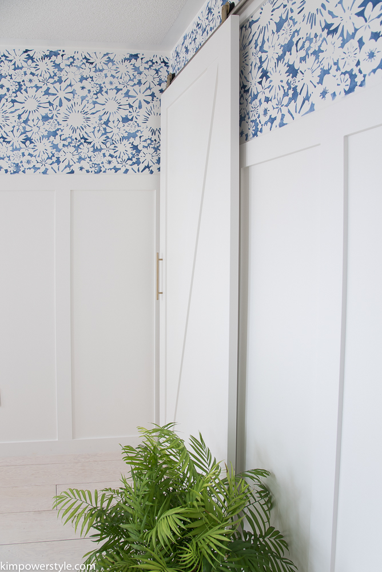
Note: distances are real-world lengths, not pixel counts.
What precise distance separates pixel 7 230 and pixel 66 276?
0.46 m

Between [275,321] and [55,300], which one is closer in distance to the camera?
[275,321]

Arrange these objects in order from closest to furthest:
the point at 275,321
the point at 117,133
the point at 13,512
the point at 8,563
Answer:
the point at 275,321
the point at 8,563
the point at 13,512
the point at 117,133

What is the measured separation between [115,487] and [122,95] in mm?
2330

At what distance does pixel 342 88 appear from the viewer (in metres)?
0.98

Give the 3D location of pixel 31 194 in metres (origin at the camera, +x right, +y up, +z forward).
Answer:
(-0.99, 0.57, 2.47)

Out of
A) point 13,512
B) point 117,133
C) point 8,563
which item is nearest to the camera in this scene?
point 8,563

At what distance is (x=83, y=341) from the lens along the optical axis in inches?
101

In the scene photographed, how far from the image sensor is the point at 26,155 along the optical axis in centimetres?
245

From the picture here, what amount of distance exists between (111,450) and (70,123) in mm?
2107

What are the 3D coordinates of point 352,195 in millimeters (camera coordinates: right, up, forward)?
(392, 220, 964)

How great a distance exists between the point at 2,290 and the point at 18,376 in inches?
22.1

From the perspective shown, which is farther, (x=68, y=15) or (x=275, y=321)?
(x=68, y=15)

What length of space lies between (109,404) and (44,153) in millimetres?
1649

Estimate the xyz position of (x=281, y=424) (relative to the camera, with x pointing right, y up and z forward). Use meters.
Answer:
(0.29, -0.45, 1.28)

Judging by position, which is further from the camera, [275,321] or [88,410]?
[88,410]

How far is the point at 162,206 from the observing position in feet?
7.84

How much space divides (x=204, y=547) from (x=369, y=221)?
2.93 feet

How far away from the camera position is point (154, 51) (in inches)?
97.4

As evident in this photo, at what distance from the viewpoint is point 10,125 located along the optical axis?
243cm

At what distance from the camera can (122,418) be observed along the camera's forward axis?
2633 mm

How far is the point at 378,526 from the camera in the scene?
0.89 metres

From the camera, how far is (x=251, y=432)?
4.88 ft
